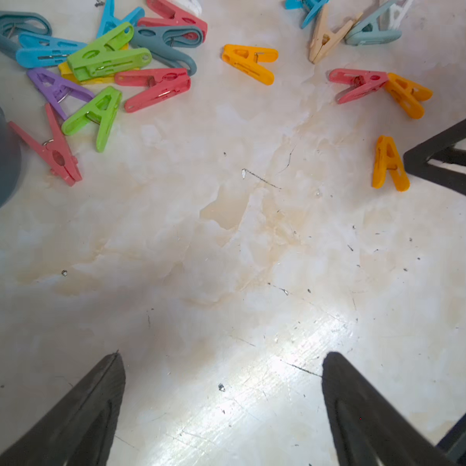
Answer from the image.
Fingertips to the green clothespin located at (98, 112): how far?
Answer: 17.7 cm
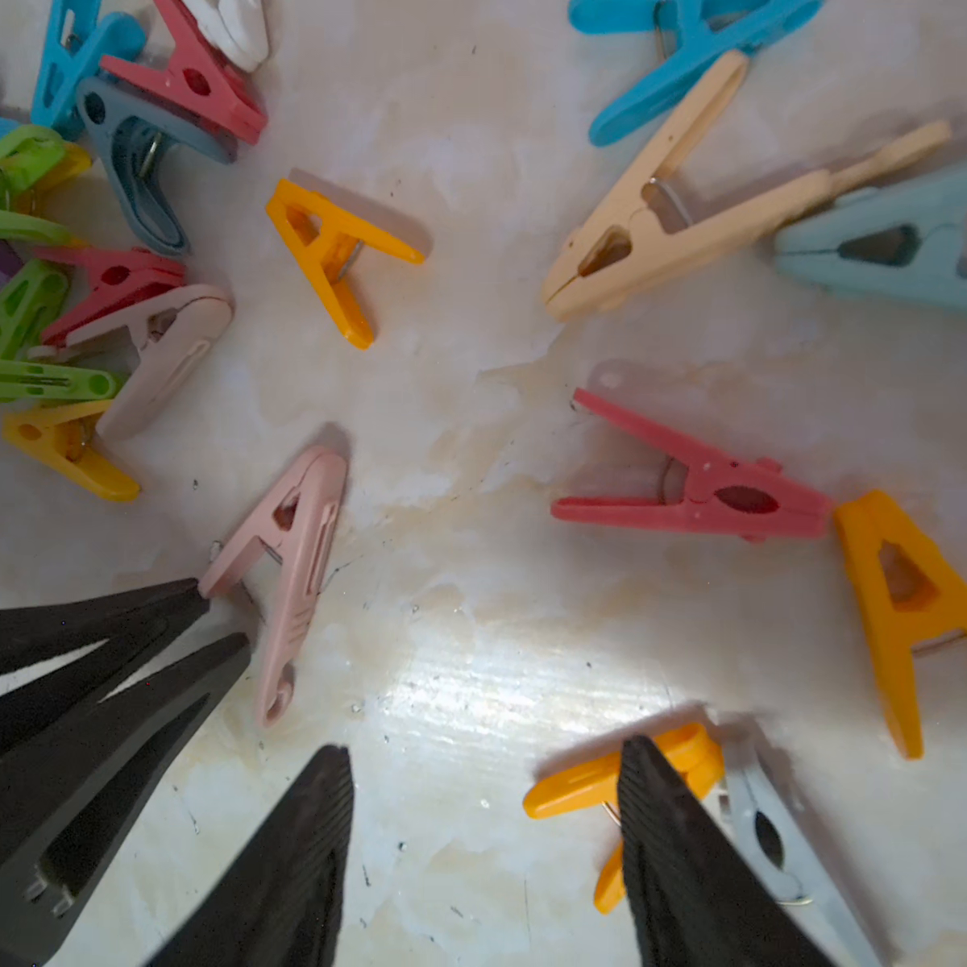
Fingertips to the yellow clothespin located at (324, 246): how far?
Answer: 12.8 cm
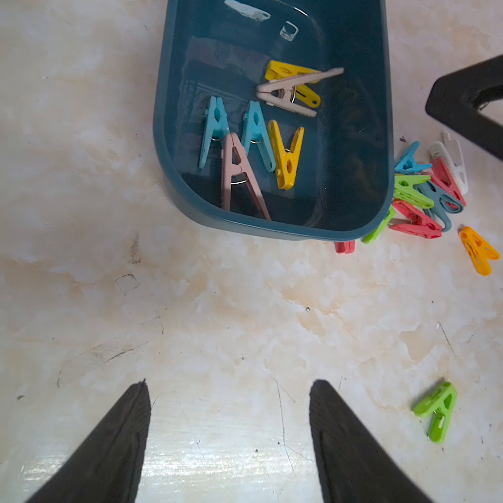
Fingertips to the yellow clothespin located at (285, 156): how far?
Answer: 18.7 cm
